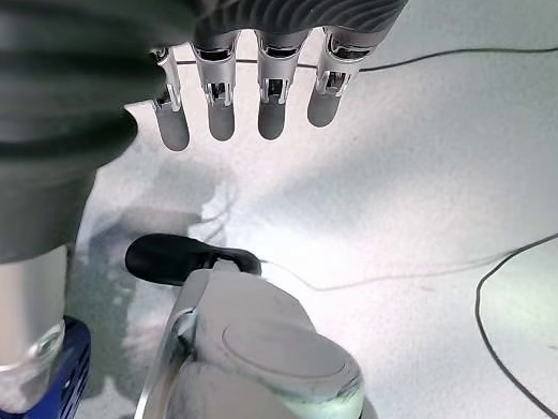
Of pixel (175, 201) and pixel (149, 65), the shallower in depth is pixel (149, 65).
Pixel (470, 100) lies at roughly 59.2cm from the camera.
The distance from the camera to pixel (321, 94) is 14.5cm.
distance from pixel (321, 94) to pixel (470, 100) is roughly 54.9cm
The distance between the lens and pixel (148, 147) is 49.3cm.
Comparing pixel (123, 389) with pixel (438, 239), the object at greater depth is pixel (438, 239).
